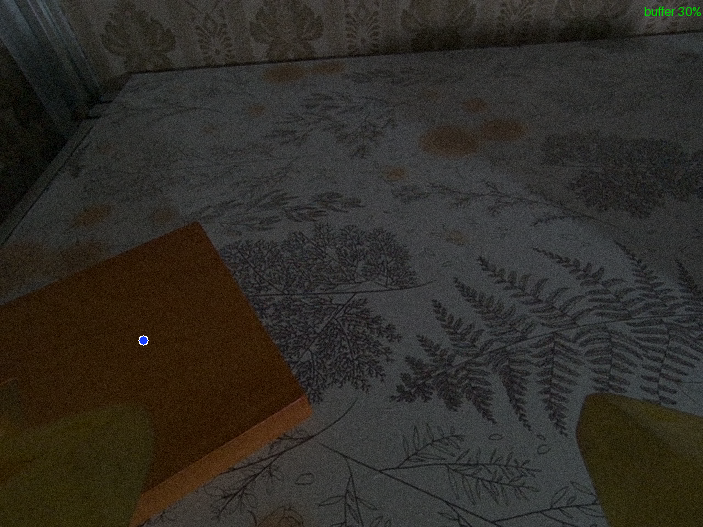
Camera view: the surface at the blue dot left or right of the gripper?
left
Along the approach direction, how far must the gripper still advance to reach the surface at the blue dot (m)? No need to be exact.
0.08 metres
